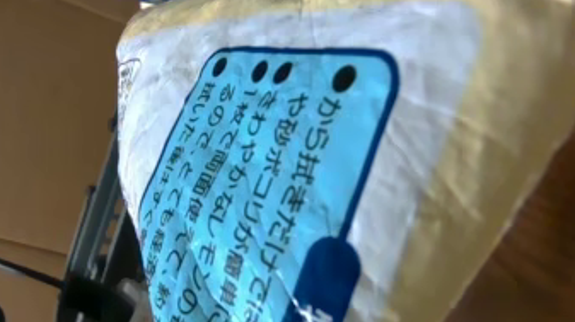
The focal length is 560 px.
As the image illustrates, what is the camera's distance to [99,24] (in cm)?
83.9

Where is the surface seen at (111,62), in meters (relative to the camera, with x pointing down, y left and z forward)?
(-0.153, 0.275, 0.855)

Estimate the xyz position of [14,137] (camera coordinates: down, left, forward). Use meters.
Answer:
(-0.037, 0.423, 0.827)

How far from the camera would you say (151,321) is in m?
0.309

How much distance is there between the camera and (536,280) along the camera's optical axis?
412 mm

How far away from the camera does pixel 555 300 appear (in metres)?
0.394

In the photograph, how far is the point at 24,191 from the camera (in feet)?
2.781

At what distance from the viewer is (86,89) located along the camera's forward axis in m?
0.849

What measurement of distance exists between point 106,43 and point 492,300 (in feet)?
2.184

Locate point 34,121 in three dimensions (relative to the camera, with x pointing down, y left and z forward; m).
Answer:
(-0.061, 0.392, 0.832)

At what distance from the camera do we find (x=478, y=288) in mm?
457

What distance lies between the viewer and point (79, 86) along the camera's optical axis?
845 millimetres

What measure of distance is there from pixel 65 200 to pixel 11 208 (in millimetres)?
86

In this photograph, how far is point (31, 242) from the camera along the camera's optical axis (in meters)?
0.868
